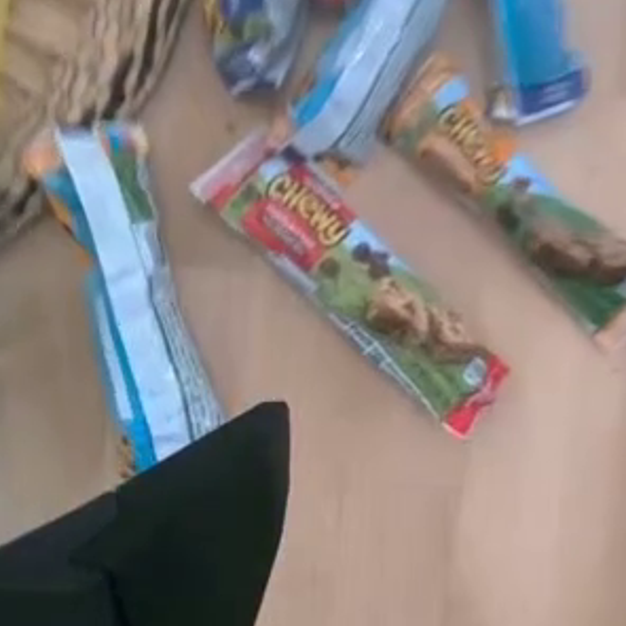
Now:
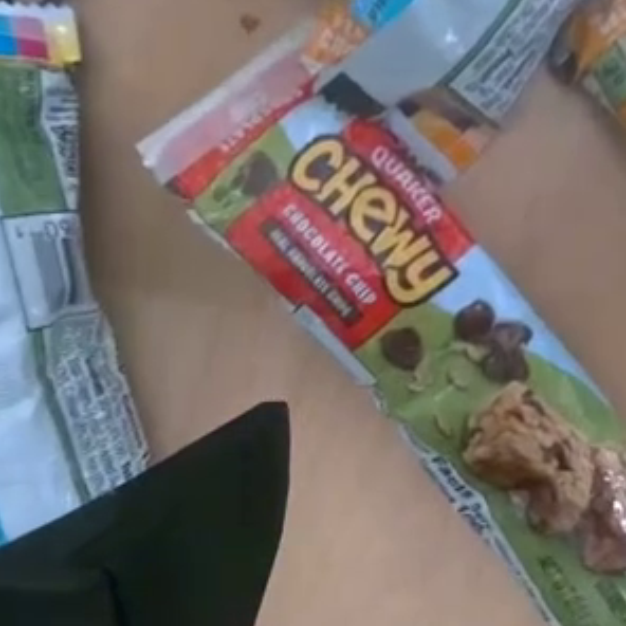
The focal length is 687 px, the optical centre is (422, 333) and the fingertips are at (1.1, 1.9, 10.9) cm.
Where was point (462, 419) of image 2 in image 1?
[362, 298]
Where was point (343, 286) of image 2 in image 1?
[299, 241]
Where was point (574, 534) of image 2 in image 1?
[424, 345]
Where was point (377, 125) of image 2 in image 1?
[304, 167]
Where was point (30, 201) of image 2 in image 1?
[141, 216]
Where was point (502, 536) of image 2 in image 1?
[390, 359]
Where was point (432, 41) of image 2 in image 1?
[328, 127]
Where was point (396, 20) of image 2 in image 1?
[314, 119]
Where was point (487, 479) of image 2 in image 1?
[379, 328]
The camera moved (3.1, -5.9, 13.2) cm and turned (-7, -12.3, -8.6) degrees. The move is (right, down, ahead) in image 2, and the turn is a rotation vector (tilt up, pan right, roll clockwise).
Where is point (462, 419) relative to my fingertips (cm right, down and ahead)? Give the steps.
In image 1: (362, 298)
Lens distortion: small
Corrected for the turn = (362, 298) rotated by (7, 12.3, 8.6) degrees = (522, 215)
Parallax in y = 215 - 419 = -204 px
Pixels from centre = 215 - 333 = -118 px
Depth = (focal length * move down - pixels from centre * move ahead) / parallax = (687 * (-5.9) - (-118) * 13.2) / (-204) = (-4053.3 - (-1557.6)) / (-204) = -2495.7 / (-204) = 12.2 cm
Right of the camera = (x - centre x) * depth / focal length = (462 - 422) * 12.2 / 687 = 0.7 cm
Down from the camera = (y - centre y) * depth / focal length = (419 - 333) * 12.2 / 687 = 1.5 cm
From the fingertips = (right, down, depth) - fingertips = (0.7, 1.5, 12.2) - (1.1, 1.9, 10.9) = (-0.4, -0.4, 1.3) cm
Is that point where the fingertips would close? maybe
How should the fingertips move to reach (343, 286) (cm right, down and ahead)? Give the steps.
In image 1: (299, 241)
Lens distortion: small
Corrected for the turn = (299, 241) rotated by (7, 12.3, 8.6) degrees = (468, 149)
Parallax in y = 149 - 286 = -137 px
Pixels from centre = 149 - 333 = -184 px
Depth = (focal length * move down - pixels from centre * move ahead) / parallax = (687 * (-5.9) - (-184) * 13.2) / (-137) = (-4053.3 - (-2428.8)) / (-137) = -1624.5 / (-137) = 11.9 cm
Right of the camera = (x - centre x) * depth / focal length = (343 - 422) * 11.9 / 687 = -1.4 cm
Down from the camera = (y - centre y) * depth / focal length = (286 - 333) * 11.9 / 687 = -0.8 cm
From the fingertips = (right, down, depth) - fingertips = (-1.4, -0.8, 11.9) - (1.1, 1.9, 10.9) = (-2.5, -2.7, 1.0) cm
Is that point where the fingertips would close? no
